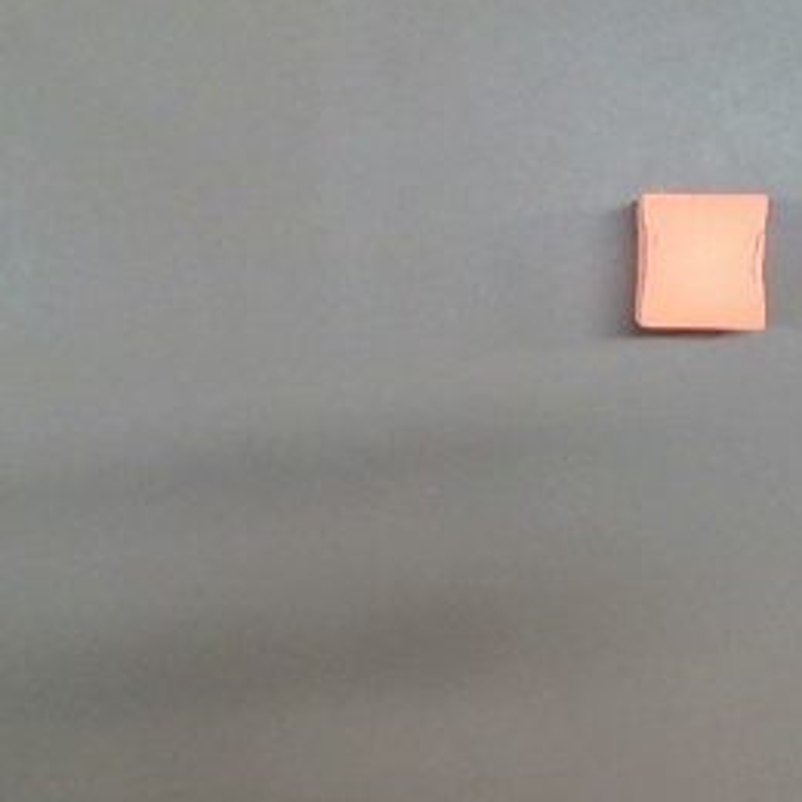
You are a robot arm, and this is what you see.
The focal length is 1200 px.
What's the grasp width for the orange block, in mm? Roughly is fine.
58
